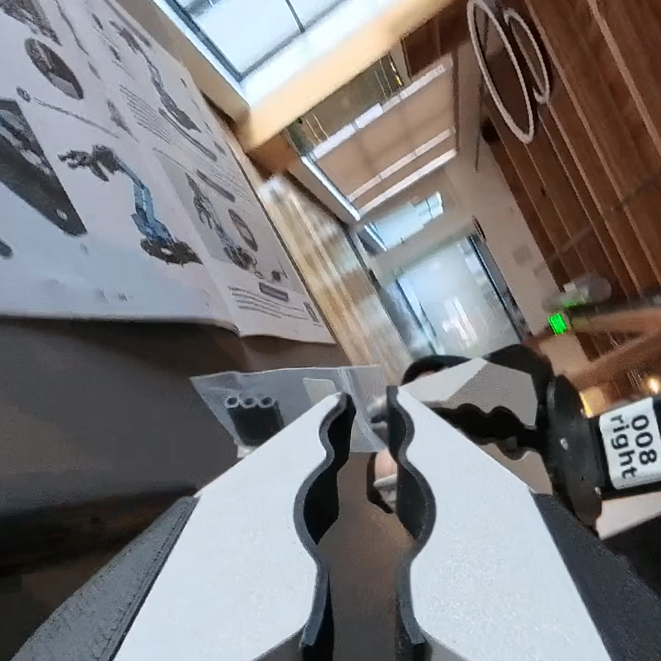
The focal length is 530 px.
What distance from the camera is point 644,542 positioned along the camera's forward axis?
13.607 ft

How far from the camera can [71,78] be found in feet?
0.903

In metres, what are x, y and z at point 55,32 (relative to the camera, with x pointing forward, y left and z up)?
(0.287, 0.123, 0.128)

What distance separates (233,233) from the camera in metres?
0.409

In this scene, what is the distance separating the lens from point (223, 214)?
16.50 inches

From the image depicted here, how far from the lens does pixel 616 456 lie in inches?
9.65

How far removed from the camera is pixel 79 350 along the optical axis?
7.19 inches

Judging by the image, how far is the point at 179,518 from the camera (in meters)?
0.088

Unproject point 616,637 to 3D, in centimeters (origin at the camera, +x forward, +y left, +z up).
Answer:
(6.0, -3.8, -4.1)

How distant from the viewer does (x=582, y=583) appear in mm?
69

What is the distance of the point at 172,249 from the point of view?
26.6 cm

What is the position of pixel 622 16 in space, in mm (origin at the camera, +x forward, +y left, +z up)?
(4375, -2213, 2256)
